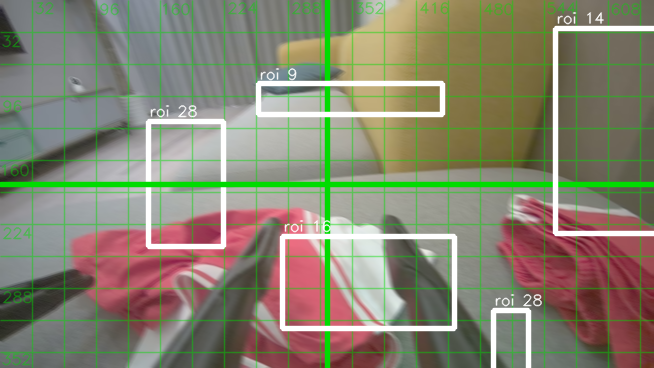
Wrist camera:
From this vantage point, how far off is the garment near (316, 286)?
0.184 meters.
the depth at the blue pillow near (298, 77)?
It's about 1.596 meters away.
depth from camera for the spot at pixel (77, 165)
That's 1.954 meters.
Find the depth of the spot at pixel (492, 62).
Depth: 0.448 meters.
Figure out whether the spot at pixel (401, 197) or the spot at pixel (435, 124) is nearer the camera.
Should be the spot at pixel (401, 197).
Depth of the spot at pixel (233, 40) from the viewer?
Maybe 3.217 meters.
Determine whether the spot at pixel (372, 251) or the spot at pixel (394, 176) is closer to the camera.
The spot at pixel (372, 251), it seems.
